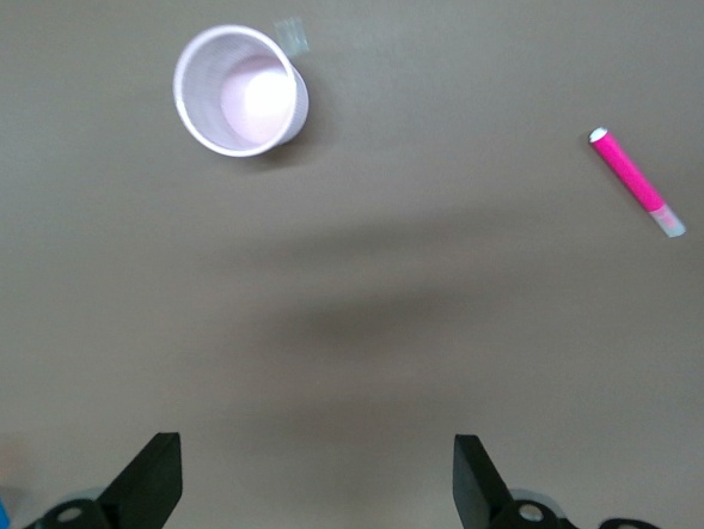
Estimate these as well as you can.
Say which is nearer to the lens: the point at <342, 389> or the pink cup located at <238, 91>. Reply in plain English.

The pink cup located at <238, 91> is the nearer one.

Where along the depth axis is the point at <620, 168>, counting from the camera? No need to be exact. Reply in plain English.

The camera is 43 centimeters from the point at <620, 168>.

Along the viewing direction, how far away is the point at <527, 375>? No need to be exact. Reply in plain English.

Its depth is about 50 centimeters.

How far is the point at <207, 455> from me, looking through this camera? No need to be exact. Reply in plain English.

Looks like 53 centimeters.

Distance of the point at <617, 178> from the lens? No need to be exact. Reply in plain English.

Around 44 centimeters.

So how far away from us is the point at <548, 123> in this picture? No need to be exact. Reply in plain English.

Around 43 centimeters.

I want to know how far the point at <405, 356> is from the camera. No need to be exact. Reply in plain English.

Depth: 49 centimeters.

